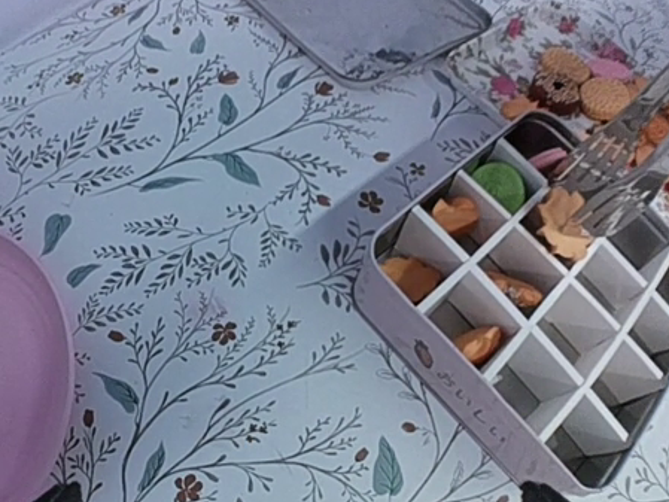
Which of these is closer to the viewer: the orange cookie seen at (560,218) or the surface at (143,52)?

orange cookie seen at (560,218)

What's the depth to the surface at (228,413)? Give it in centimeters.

26.2

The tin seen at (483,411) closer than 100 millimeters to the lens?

No

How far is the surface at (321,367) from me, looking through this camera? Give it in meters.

0.280

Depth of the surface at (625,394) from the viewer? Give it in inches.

10.5

